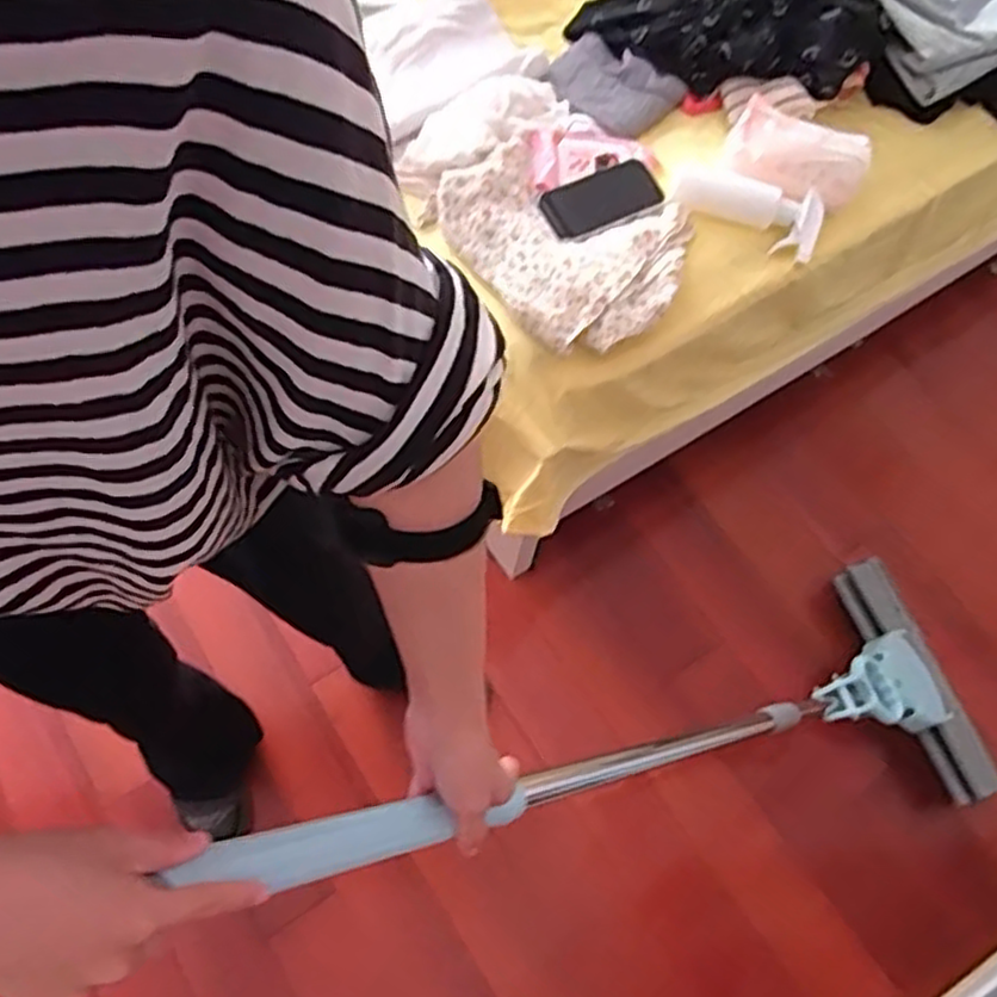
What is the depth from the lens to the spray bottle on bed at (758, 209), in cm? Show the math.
Opposite edges: (681, 170), (819, 236)
Real span parallel to the image plane ≈ 19.2 cm
Span in pixels = √((819 - 681)² + (236 - 170)²) = 153 px
Focal length ≈ 810 px
Depth = focal length · real span / span in pixels = 810 · 19.2 / 153 = 101.6 cm
